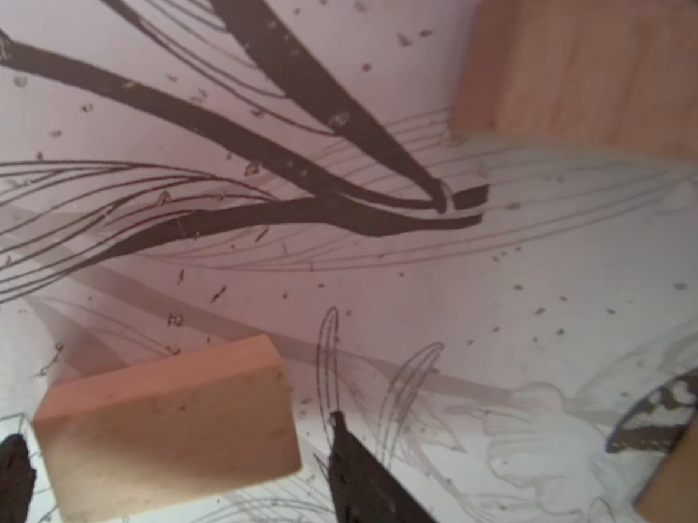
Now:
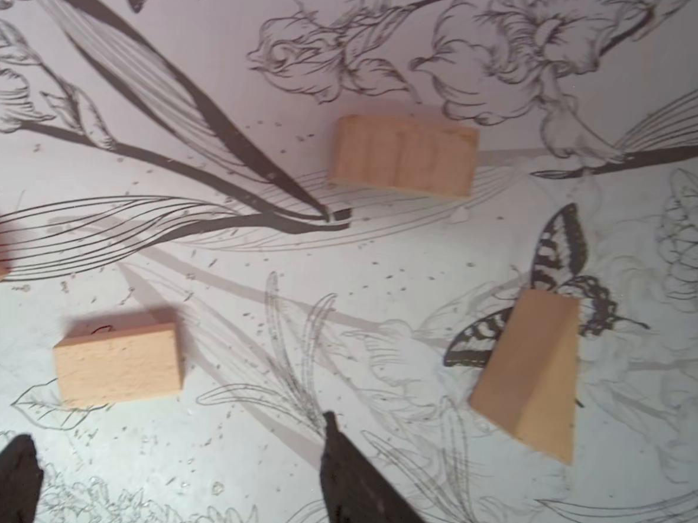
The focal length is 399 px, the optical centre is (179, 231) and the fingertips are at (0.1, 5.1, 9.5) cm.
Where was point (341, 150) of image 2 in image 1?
[513, 61]
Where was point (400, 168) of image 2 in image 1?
[628, 106]
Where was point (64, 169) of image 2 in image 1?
out of view
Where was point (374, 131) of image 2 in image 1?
[589, 19]
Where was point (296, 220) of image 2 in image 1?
[382, 210]
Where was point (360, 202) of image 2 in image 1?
[506, 173]
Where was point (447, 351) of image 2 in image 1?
[614, 429]
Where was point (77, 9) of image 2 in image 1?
out of view
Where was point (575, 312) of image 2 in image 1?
out of view
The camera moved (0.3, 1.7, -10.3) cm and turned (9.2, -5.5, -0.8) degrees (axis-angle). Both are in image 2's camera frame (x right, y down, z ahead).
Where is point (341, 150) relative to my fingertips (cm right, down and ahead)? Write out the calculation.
In image 1: (513, 61)
Lens distortion: small
Without the rotation = (513, 61) rotated by (-9.2, 5.5, 0.8) degrees = (565, 126)
Parallax in x = 565 - 341 = 224 px
Pixels from centre = 565 - 179 = 386 px
Depth = (focal length × move right - pixels from centre × move ahead) / parallax = (399 × 0.3 - 386 × (-10.3)) / 224 = (119.7 - (-3975.8)) / 224 = 4095.5 / 224 = 18.3 cm
Right of the camera ≈ 7.4 cm
Down from the camera ≈ -3.5 cm
Offset = (right, down, depth) - fingertips = (7.4, -3.5, 18.3) - (0.1, 5.1, 9.5) = (7.3, -8.6, 8.8) cm
Between the fingers? no
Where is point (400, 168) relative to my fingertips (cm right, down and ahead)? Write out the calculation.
In image 1: (628, 106)
Lens distortion: small
Without the rotation = (628, 106) rotated by (-9.2, 5.5, 0.8) degrees = (706, 170)
Parallax in x = 706 - 400 = 306 px
Pixels from centre = 706 - 179 = 527 px
Depth = (focal length × move right - pixels from centre × move ahead) / parallax = (399 × 0.3 - 527 × (-10.3)) / 306 = (119.7 - (-5428.1)) / 306 = 5547.8 / 306 = 18.1 cm
Right of the camera ≈ 10.0 cm
Down from the camera ≈ -2.6 cm
Offset = (right, down, depth) - fingertips = (10.0, -2.6, 18.1) - (0.1, 5.1, 9.5) = (9.9, -7.7, 8.6) cm
Between the fingers? no
